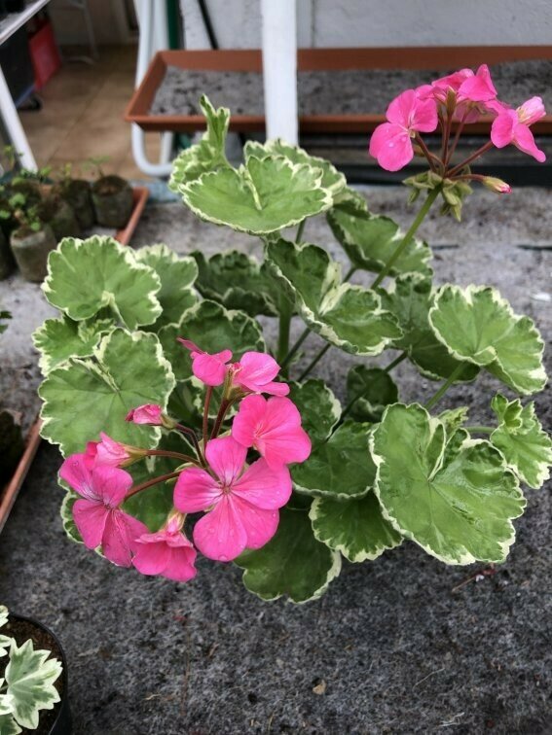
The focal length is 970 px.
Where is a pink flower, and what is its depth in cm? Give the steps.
Location: (232, 500)
Endpoints: (230, 560), (235, 439)
Apparent size = sqrt((235 - 230)**2 + (560 - 439)**2) = 121 px
Physical size ~ 4.3 cm
Distance = focal length * physical size / apparent size = 970 * 4.3 / 121 = 34.5 cm
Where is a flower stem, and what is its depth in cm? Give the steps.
Location: (407, 236)
Endpoints: (374, 288), (439, 187)
Apparent size = sqrt((439 - 374)**2 + (288 - 187)**2) = 120 px
Physical size ~ 5.7 cm
Distance = focal length * physical size / apparent size = 970 * 5.7 / 120 = 46.1 cm
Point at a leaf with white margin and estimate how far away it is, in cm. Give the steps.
Location: (444, 487)
Endpoints: (382, 419), (506, 553)
Apparent size = sqrt((506 - 382)**2 + (553 - 419)**2) = 183 px
Physical size ~ 8.0 cm
Distance = focal length * physical size / apparent size = 970 * 8.0 / 183 = 42.4 cm
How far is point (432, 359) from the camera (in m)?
0.494
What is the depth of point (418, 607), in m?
0.511
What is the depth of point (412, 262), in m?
0.540
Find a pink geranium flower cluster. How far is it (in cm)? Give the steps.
Location: (200, 475)
Endpoints: (89, 547), (291, 402)
Apparent size = sqrt((291 - 89)**2 + (547 - 402)**2) = 249 px
Physical size ~ 9.0 cm
Distance = focal length * physical size / apparent size = 970 * 9.0 / 249 = 35.1 cm
